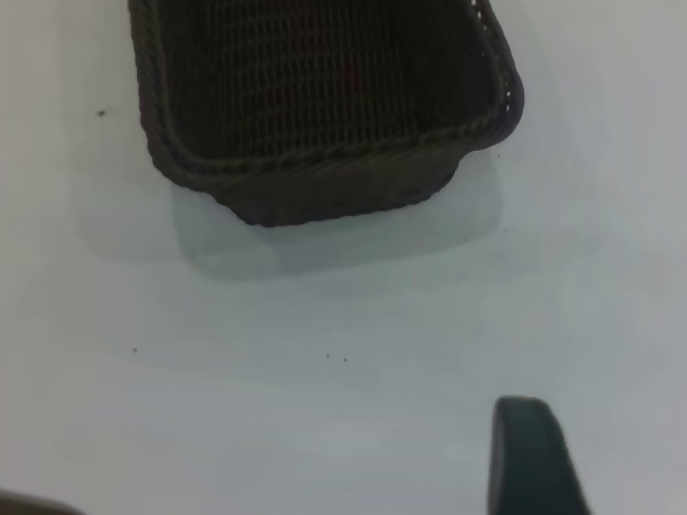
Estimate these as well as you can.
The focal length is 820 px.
Has the spot at pixel x=337, y=469 got more than 19 cm of space between it and the camera? Format: JSON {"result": true}
Is it the case that the spot at pixel x=192, y=483 is closer to the camera than the spot at pixel x=508, y=166? Format: JSON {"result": true}
Report the depth value at the spot at pixel x=194, y=318. (in centimetres) Format: JSON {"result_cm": 47.7}
Depth-wise, which is further back, the spot at pixel x=383, y=82 or the spot at pixel x=617, y=374? Format: JSON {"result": "spot at pixel x=383, y=82"}
